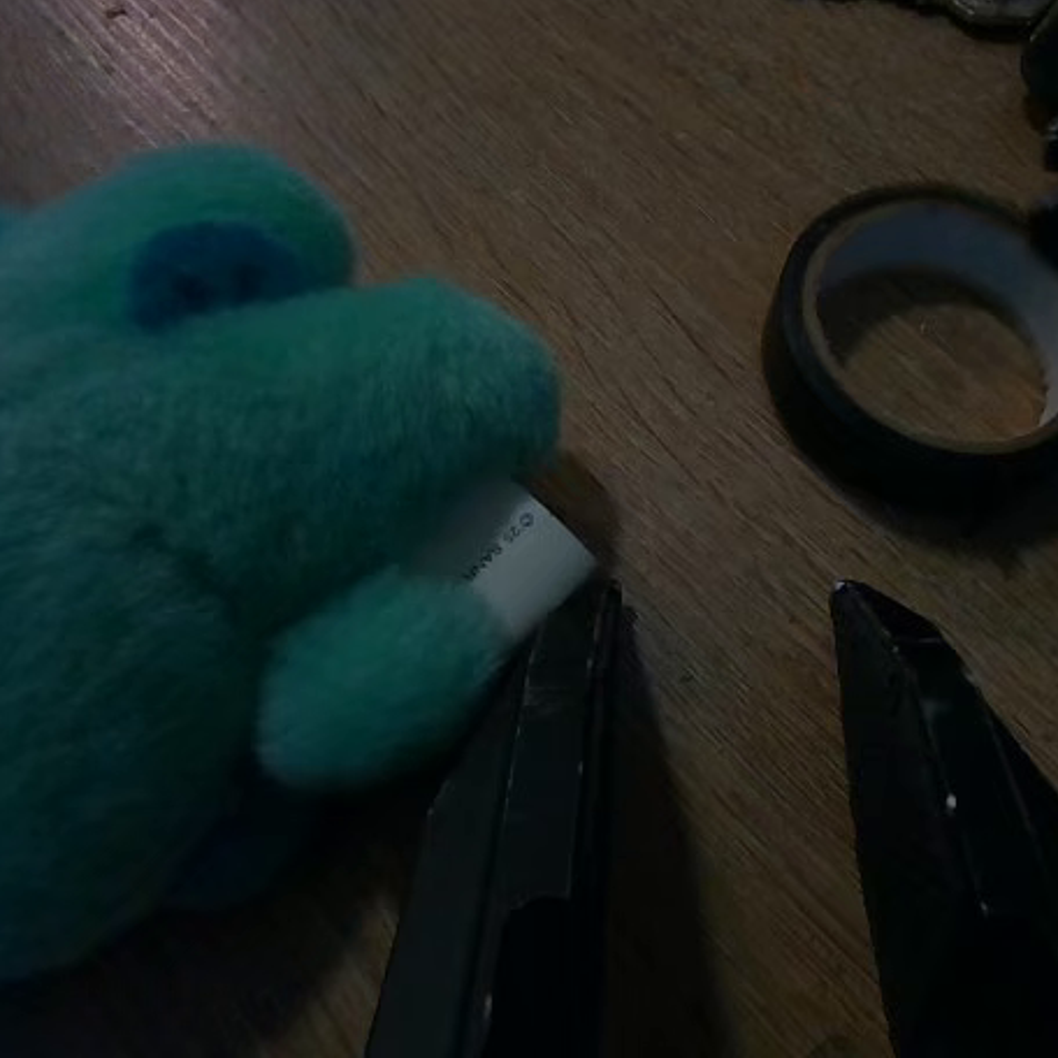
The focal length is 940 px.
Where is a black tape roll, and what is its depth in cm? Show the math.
Location: (924, 233)
Edges: (800, 236), (1052, 462)
Span in the image = sqrt((1052 - 800)**2 + (462 - 236)**2) = 338 px
True span ~ 4.6 cm
Depth = focal length * true span / span in the image = 940 * 4.6 / 338 = 12.8 cm
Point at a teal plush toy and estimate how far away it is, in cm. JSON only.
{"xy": [191, 441], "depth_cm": 7.9}
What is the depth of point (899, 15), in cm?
17.0
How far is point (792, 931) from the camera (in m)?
0.101
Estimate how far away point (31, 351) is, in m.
0.079
